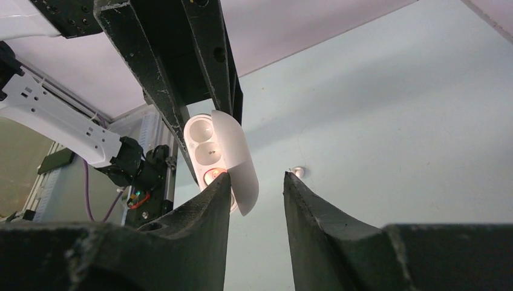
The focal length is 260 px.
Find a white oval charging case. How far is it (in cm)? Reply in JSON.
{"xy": [214, 136], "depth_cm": 15.9}
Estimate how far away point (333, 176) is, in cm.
45.7
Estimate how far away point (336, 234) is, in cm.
6.2
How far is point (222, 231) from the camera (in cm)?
11.0
